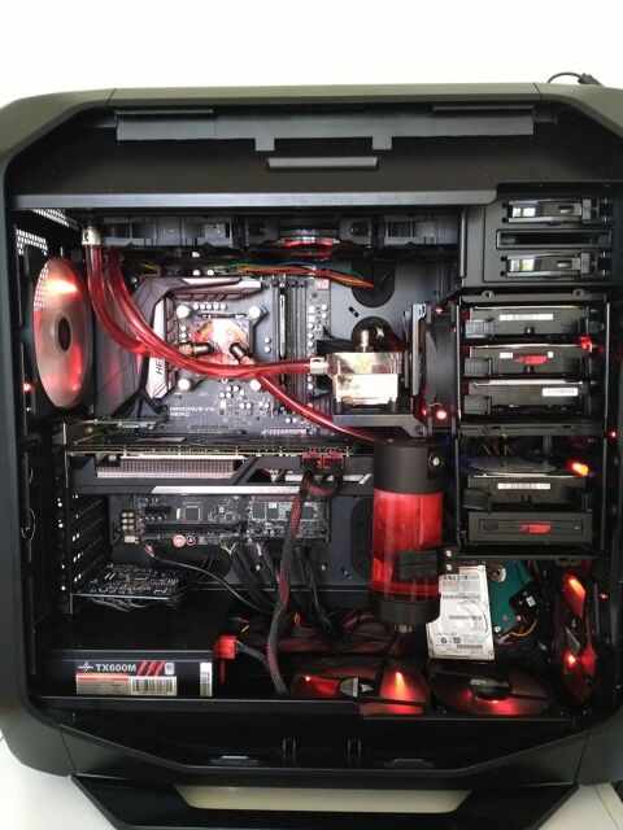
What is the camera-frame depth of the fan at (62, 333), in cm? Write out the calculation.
Edge pixels: (58, 257), (65, 410)
Physical span across the line of sight: about 13.7 cm
Span in the image = sqrt((65 - 58)^2 + (410 - 257)^2) = 153 px
Focal length: about 670 px
Depth = focal length * physical span / span in the image = 670 * 13.7 / 153 = 60.0 cm
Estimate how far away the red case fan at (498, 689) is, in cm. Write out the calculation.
Edge pixels: (431, 691), (550, 695)
Physical span across the line of sight: about 11.5 cm
Span in the image = sqrt((550 - 431)^2 + (695 - 691)^2) = 119 px
Depth = focal length * physical span / span in the image = 670 * 11.5 / 119 = 64.7 cm
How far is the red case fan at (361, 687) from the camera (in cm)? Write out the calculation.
Edge pixels: (291, 679), (430, 696)
Physical span across the line of sight: about 13.6 cm
Span in the image = sqrt((430 - 291)^2 + (696 - 679)^2) = 140 px
Depth = focal length * physical span / span in the image = 670 * 13.6 / 140 = 65.1 cm
